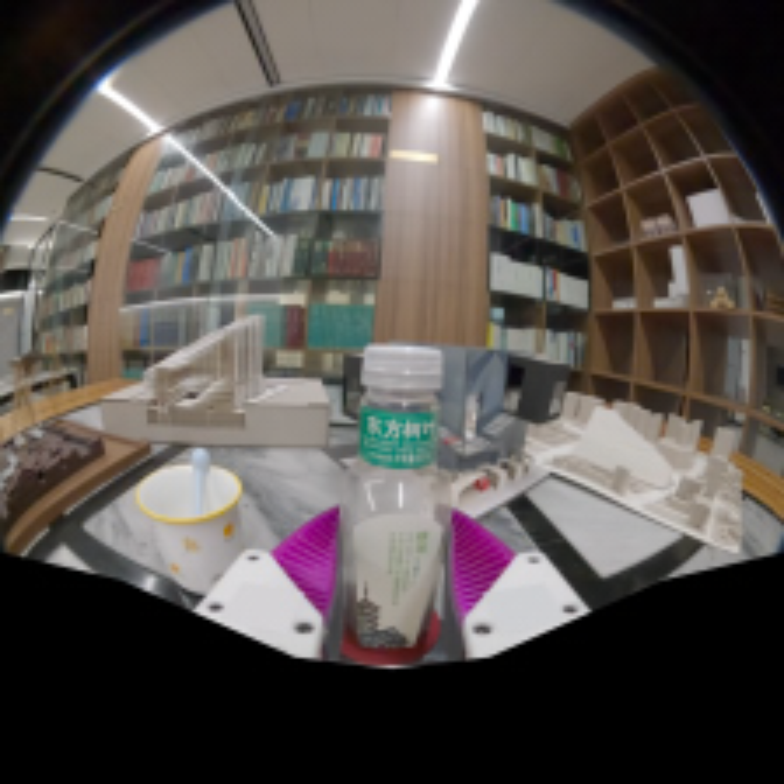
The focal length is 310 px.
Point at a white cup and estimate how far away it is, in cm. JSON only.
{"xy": [197, 551], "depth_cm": 16.9}
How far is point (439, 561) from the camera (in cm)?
14.4
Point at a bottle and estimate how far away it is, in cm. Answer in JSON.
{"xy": [397, 516], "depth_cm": 13.2}
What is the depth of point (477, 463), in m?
0.433
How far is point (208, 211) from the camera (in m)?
1.740
